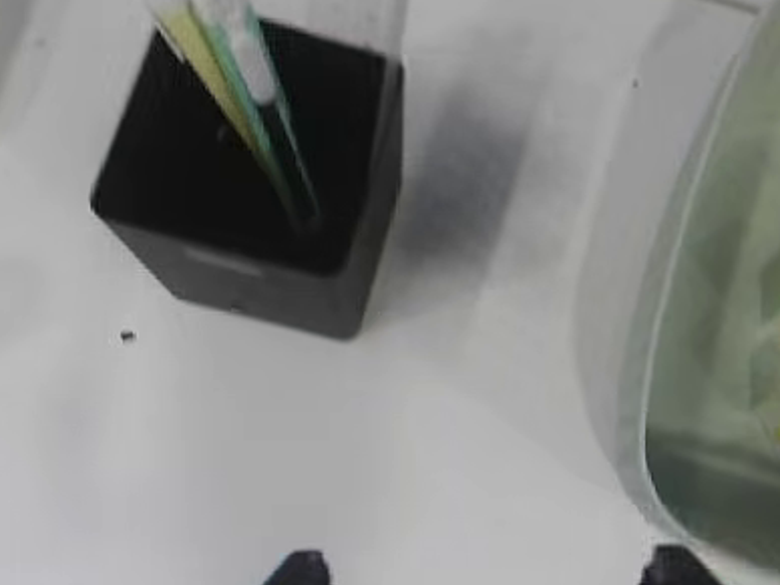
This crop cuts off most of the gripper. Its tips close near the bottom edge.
In the wrist camera view, aligning the jaws with the pen holder at <244, 189> takes a move of 7 centimeters left and 0 centimeters up.
The camera sees the pen holder at <244, 189> at a depth of 29 centimeters.
